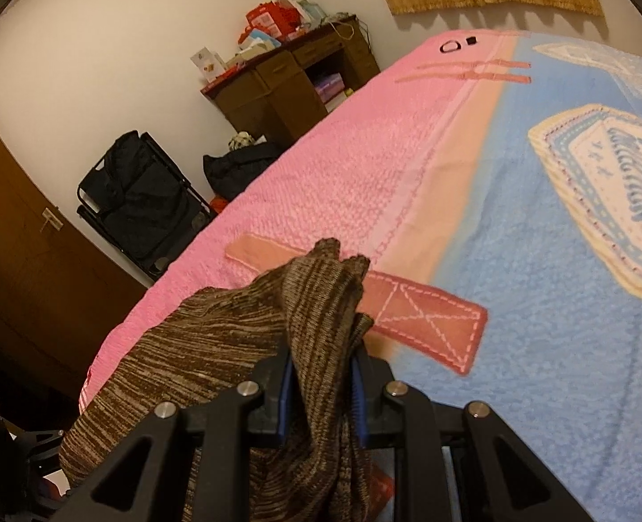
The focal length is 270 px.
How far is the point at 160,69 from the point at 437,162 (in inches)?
75.82

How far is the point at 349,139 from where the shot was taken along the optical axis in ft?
1.12

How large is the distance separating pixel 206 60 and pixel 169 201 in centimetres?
94.4

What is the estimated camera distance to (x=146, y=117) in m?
1.29

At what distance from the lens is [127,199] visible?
4.041ft

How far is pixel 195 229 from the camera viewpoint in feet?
4.86

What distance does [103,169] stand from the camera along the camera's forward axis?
3.650 ft

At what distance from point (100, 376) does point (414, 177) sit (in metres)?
0.48

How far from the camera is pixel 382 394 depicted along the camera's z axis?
72 mm

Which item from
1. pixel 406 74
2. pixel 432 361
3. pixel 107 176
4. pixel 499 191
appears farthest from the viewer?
pixel 107 176

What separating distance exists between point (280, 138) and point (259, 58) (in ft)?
1.72

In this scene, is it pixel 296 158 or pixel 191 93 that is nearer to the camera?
pixel 296 158

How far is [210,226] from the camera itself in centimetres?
37.1

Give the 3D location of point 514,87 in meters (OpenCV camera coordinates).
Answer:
(0.292, -0.265, 0.270)

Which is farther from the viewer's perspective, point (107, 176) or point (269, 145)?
point (269, 145)

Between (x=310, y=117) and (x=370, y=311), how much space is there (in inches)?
62.43

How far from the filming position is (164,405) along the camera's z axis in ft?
0.20

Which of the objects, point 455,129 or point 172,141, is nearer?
point 455,129

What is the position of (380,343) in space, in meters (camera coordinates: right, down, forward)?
(0.036, 0.049, 0.155)

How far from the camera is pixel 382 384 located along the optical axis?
0.08 m

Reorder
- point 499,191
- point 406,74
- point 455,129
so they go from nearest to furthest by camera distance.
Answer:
point 499,191 < point 455,129 < point 406,74

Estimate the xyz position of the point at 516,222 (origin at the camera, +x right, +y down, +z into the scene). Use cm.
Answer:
(13.9, -2.9, 15.7)

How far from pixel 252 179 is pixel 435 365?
1534 mm
